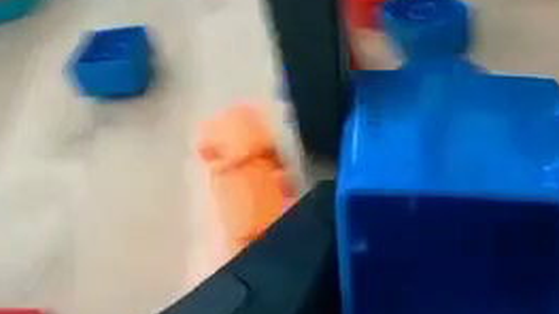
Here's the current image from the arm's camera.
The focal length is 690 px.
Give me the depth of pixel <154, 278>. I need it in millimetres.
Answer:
Somewhere near 266 millimetres.
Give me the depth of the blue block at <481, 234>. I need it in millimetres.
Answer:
Somewhere near 97 millimetres.
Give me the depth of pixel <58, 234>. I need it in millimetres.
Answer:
Somewhere near 299 millimetres.
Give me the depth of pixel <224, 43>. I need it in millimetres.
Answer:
Somewhere near 372 millimetres.
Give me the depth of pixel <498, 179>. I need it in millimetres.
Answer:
Somewhere near 72 millimetres.
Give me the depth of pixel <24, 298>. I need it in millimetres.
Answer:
Somewhere near 278 millimetres.
